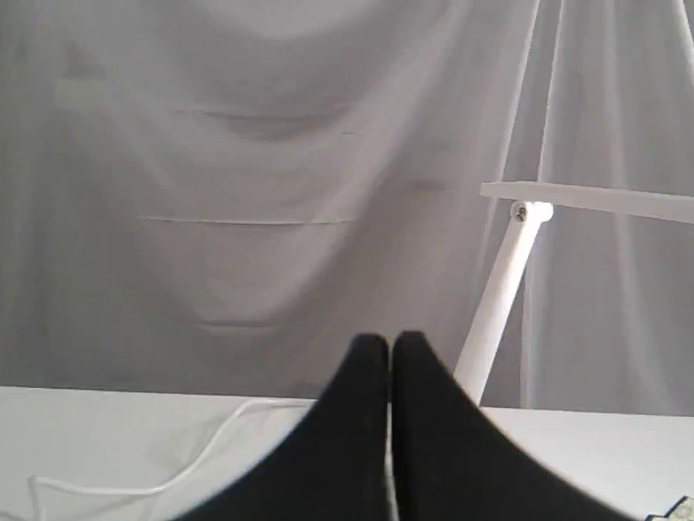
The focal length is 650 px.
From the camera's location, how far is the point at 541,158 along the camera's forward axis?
1457mm

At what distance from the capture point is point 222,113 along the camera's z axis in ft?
4.975

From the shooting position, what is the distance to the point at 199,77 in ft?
4.894

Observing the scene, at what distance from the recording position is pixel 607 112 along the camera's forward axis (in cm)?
141.2

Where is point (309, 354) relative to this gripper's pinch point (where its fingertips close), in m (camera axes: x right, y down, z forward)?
(-0.100, 0.211, 1.519)

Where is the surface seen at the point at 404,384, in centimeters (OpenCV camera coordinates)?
(0.9, 1.9, 9.9)

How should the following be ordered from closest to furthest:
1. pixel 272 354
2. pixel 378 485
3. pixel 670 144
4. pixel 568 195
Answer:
pixel 378 485
pixel 568 195
pixel 670 144
pixel 272 354

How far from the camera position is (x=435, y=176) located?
1.510m

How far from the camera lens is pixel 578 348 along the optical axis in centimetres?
156.8

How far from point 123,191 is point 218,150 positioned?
24.3 cm

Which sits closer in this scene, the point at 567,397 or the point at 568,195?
the point at 568,195

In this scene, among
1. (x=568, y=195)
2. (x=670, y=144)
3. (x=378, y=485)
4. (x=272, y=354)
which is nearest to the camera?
(x=378, y=485)

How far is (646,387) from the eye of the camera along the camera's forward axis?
5.020 ft

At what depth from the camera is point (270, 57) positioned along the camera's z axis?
1469 millimetres

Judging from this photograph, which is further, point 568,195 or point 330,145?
point 330,145

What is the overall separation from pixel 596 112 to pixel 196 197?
94.3 cm

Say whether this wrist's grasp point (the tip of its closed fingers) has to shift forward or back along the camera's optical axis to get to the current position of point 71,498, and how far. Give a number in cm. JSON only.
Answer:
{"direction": "forward", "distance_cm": 52.0}

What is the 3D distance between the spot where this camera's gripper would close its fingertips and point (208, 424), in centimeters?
68.2

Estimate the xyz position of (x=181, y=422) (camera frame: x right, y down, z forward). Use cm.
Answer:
(-18.8, 18.3, 76.9)

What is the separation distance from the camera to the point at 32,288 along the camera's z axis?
161.5 cm

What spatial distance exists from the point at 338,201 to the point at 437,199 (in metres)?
0.235

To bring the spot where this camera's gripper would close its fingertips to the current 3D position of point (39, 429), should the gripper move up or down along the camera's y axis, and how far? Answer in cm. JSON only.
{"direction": "down", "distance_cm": 16.1}

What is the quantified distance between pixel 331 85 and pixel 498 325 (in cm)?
103.6

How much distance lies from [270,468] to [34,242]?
1.679 metres

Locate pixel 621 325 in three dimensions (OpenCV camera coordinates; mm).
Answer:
(645, 152, 1516)

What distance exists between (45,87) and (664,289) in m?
1.470

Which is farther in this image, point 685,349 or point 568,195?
point 685,349
